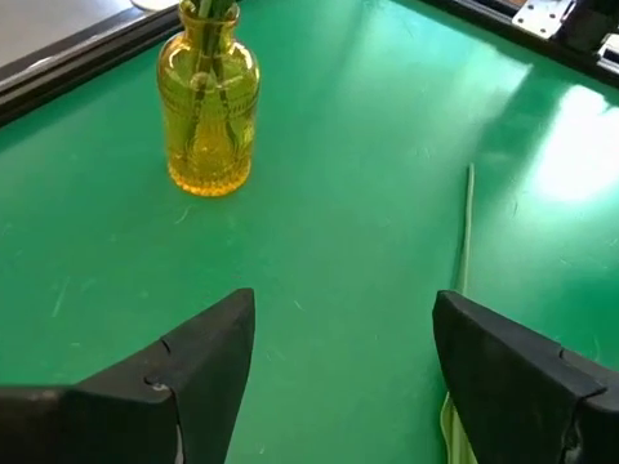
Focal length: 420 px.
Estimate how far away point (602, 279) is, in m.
0.34
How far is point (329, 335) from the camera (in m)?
0.27
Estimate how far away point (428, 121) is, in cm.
42.1
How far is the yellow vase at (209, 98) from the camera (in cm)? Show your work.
Real size: about 6.0 cm
Endpoints: (160, 98), (257, 98)
Size in the image = 257 - 160 = 97 px
Depth = focal length * real size / size in the image = 420 * 6.0 / 97 = 26.0 cm
